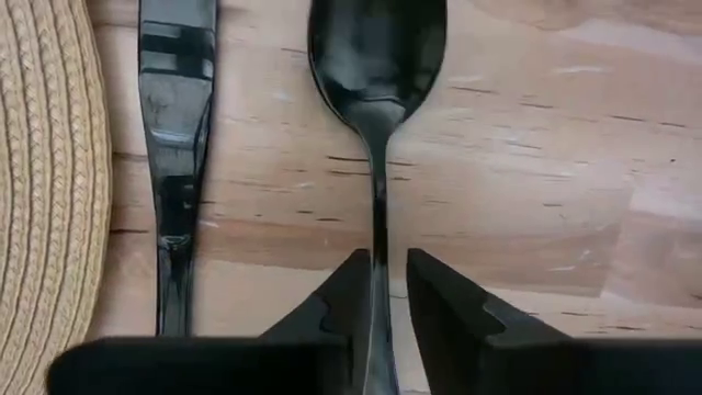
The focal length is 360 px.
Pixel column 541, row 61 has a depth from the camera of 11.7 centimeters.
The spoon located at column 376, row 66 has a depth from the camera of 10.5 centimeters.
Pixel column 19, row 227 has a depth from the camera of 10.8 centimeters.
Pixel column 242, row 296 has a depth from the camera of 12.3 centimeters.
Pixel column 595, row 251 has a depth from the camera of 13.5 centimeters.
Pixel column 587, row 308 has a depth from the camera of 14.1 centimeters.
